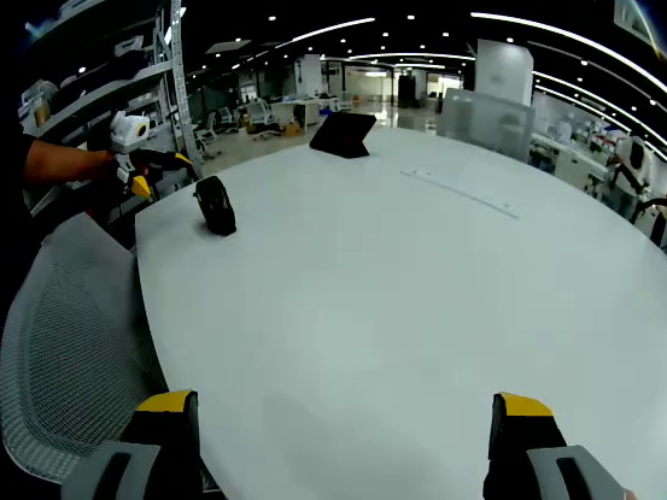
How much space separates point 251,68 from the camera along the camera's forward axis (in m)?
4.616

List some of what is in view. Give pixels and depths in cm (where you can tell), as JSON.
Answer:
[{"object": "mesh chair", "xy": [66, 325]}, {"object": "tape measure", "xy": [216, 204], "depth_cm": 37.4}]

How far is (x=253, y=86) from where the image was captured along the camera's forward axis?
4864 mm

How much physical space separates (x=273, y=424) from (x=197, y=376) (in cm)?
9.0

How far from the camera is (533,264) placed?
29.2 cm

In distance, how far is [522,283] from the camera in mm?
264

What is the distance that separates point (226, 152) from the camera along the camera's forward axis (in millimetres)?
3738

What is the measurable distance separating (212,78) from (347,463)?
250.64 inches

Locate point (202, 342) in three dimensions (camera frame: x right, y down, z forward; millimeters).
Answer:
(-137, 93, 226)

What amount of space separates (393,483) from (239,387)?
14.9 cm

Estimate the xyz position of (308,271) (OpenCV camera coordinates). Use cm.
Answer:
(-3.1, 2.6, 30.6)

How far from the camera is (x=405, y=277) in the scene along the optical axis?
0.288 metres

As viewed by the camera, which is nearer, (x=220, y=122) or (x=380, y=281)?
(x=380, y=281)

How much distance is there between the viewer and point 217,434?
151 millimetres

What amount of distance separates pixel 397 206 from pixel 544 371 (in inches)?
13.43

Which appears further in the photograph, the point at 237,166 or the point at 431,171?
the point at 237,166

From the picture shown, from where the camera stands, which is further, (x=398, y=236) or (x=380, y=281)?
(x=398, y=236)

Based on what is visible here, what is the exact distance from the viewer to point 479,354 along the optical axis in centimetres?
19.6
